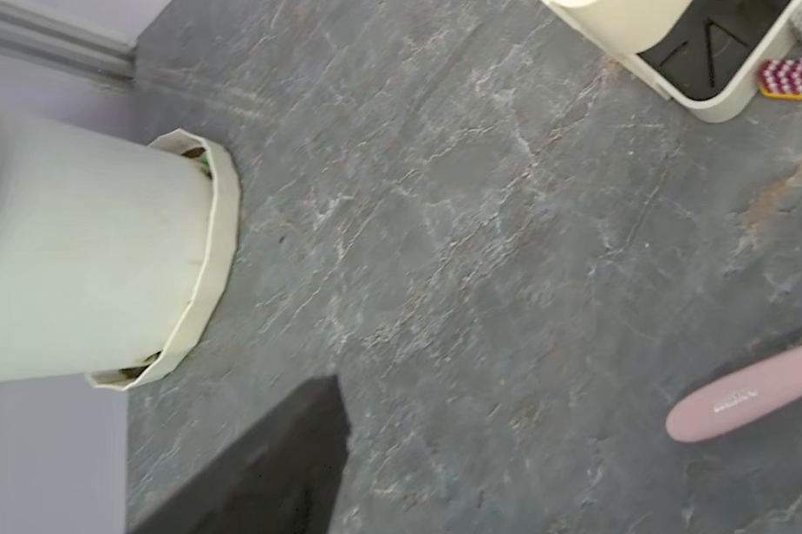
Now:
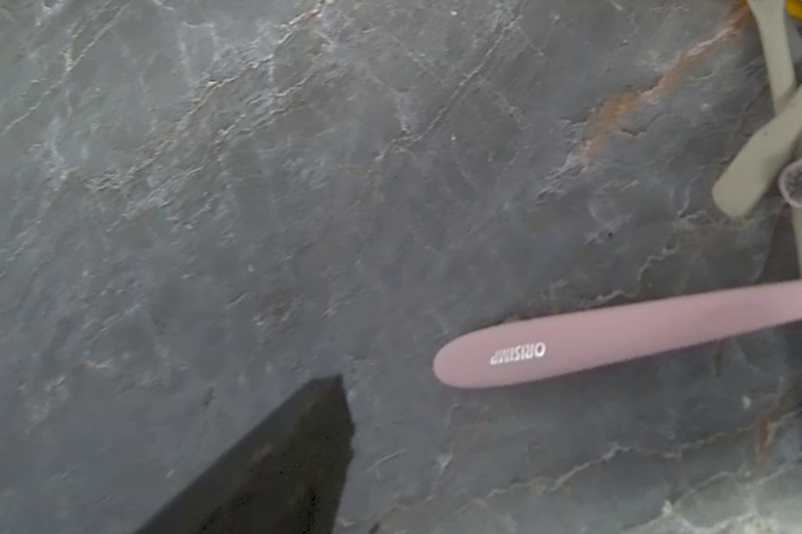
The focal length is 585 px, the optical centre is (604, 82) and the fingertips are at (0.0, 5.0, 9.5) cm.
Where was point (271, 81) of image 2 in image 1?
[499, 232]
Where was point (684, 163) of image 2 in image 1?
out of view
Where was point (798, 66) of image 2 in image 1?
out of view
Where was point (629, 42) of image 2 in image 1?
[768, 145]
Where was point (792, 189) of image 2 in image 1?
out of view
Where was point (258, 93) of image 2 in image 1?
[490, 243]
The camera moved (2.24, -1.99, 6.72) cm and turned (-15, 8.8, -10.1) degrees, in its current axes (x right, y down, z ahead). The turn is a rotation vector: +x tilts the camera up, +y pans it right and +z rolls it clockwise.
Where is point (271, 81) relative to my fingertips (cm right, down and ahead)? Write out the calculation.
In image 1: (499, 232)
Lens distortion: small
Corrected for the turn = (499, 232) rotated by (15, -8.8, 10.1) degrees = (395, 50)
Disparity in x = 395 − 271 = 124 px
Pixels from centre = 395 − 604 = -209 px
Depth = (focal length × move right − pixels from centre × move ahead) ÷ disparity = (585 × 2.24 − (-209) × 6.72) ÷ 124 = (1310.4 − (-1404.48)) ÷ 124 = 2714.88 ÷ 124 = 21.9 cm
Right of the camera = (x − centre x) × depth ÷ focal length = (271 − 604) × 21.9 ÷ 585 = -12.5 cm
Down from the camera = (y − centre y) × depth ÷ focal length = (81 − 82) × 21.9 ÷ 585 = 0.0 cm
From the fingertips = (right, down, depth) − fingertips = (-12.5, 0.0, 21.9) − (0.0, 5.0, 9.5) = (-12.5, -5.0, 12.4) cm
Is that point where the fingertips would close? no
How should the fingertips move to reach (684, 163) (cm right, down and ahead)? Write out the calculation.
In image 1: out of view, so can't triangulate
Depth by eye ≈ 16.5 cm
Right of the camera ≈ 2.2 cm
Down from the camera ≈ 2.1 cm
From the fingertips = (right, down, depth) − fingertips = (2.2, 2.1, 16.5) − (0.0, 5.0, 9.5) = (2.2, -2.9, 7.0) cm
Is that point where the fingertips would close? no
